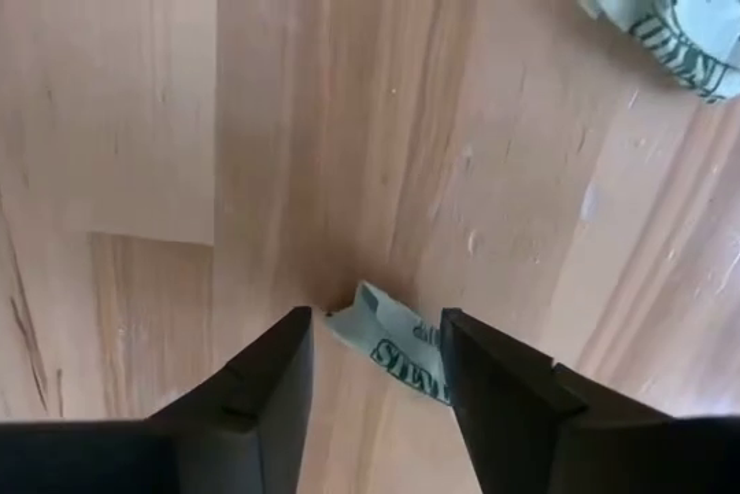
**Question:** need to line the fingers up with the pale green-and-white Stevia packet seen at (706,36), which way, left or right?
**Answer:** right

